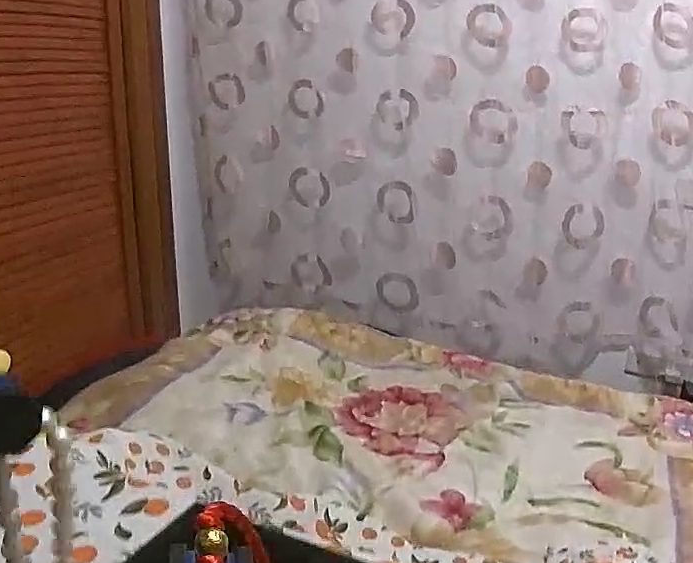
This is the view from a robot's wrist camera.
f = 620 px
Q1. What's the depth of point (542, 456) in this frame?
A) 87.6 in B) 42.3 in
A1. B) 42.3 in

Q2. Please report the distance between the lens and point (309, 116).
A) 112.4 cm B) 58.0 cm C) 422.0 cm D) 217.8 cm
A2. D) 217.8 cm

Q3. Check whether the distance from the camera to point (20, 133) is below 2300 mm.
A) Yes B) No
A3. A) Yes

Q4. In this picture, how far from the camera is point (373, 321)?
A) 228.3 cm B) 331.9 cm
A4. A) 228.3 cm

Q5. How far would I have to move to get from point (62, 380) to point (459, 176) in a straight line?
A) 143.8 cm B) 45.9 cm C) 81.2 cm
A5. A) 143.8 cm

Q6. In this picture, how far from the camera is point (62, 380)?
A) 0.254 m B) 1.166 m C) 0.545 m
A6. B) 1.166 m

